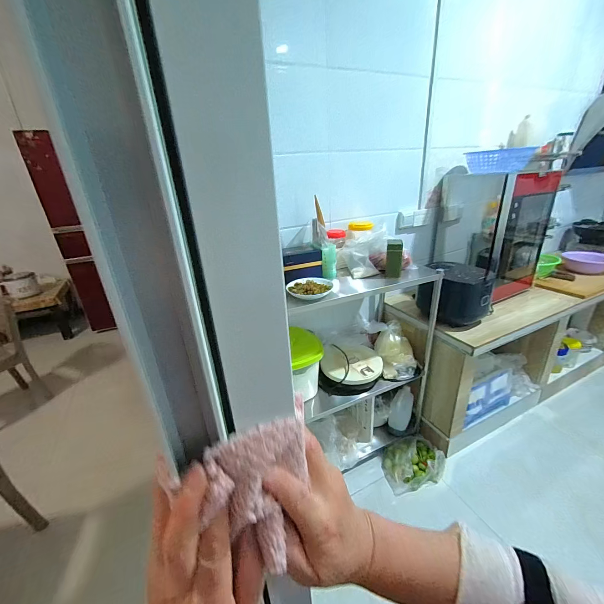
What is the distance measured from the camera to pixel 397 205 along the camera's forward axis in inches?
59.14

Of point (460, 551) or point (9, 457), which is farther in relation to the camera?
point (9, 457)

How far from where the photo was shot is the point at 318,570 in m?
0.21

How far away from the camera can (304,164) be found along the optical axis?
1.29 meters

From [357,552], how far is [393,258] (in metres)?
1.07

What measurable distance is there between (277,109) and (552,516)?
6.378 feet

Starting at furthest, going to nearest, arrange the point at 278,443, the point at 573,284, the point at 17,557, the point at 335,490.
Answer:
the point at 573,284 > the point at 17,557 > the point at 335,490 > the point at 278,443

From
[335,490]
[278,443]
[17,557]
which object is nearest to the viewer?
[278,443]

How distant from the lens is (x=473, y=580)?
0.753ft

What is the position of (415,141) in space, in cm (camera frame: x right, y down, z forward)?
(54.5, -77.3, 141.4)

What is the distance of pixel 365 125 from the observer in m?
1.31

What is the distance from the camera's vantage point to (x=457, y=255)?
1.78 m

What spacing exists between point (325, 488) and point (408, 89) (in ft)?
5.20

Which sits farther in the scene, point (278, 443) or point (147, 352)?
point (278, 443)

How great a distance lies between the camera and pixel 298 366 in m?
1.25

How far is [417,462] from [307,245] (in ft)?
3.77

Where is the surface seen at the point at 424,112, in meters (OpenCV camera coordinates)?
(0.569, -0.876, 1.360)

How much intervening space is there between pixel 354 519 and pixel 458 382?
50.35 inches

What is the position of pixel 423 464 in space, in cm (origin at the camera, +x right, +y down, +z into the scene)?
(57.9, 77.4, 139.6)

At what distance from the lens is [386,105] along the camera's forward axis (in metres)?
1.30

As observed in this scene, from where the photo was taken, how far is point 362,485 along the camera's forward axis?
1.42m

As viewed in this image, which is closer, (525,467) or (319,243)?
(319,243)

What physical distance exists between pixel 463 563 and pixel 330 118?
139.2cm
